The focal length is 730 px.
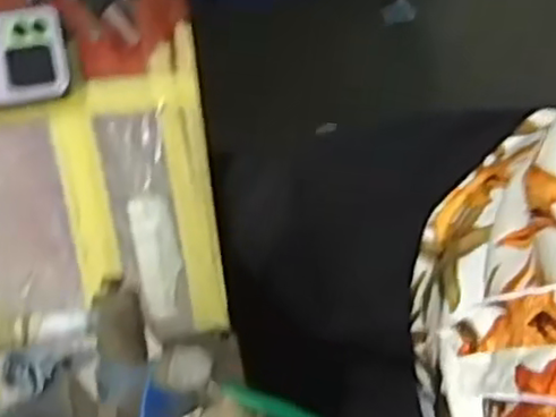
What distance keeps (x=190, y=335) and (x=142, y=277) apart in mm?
63

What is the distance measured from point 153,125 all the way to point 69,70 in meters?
0.084

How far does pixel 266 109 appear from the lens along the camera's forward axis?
182.8 cm

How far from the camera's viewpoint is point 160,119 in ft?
2.027

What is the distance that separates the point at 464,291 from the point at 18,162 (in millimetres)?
367

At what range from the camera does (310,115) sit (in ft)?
6.192

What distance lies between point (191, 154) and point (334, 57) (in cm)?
124.5

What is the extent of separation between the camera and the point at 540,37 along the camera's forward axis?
181.9 centimetres

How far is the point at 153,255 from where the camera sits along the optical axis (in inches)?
23.53

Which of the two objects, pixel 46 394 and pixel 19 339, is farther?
pixel 46 394

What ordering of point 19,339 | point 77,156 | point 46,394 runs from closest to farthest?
point 19,339, point 46,394, point 77,156

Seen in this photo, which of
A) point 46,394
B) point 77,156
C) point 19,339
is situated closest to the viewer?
point 19,339

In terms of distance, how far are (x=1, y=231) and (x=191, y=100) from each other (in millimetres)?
195

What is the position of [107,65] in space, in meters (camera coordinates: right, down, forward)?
(-0.147, -0.123, 0.617)

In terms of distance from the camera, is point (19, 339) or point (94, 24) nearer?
point (19, 339)

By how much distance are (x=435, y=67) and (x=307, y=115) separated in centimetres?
32.2

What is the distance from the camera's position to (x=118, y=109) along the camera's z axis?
618 millimetres

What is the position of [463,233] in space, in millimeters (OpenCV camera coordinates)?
(117, 17, 499)

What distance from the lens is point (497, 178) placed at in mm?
512

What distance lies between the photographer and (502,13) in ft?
5.853

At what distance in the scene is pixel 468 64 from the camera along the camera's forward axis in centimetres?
186.5

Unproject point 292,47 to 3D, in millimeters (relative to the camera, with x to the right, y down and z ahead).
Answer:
(27, -379, 1760)
